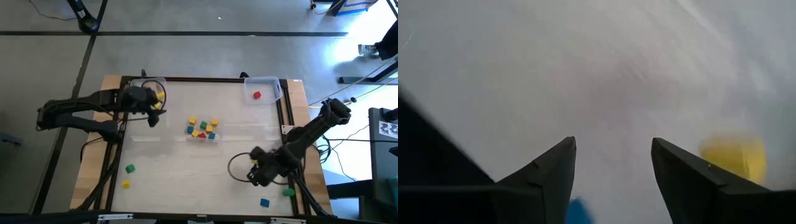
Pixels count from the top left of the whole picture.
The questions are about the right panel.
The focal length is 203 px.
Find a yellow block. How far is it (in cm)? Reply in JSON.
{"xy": [734, 156], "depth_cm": 20.3}
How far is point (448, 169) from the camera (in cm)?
27.9
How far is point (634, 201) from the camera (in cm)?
23.6
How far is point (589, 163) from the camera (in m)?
0.236
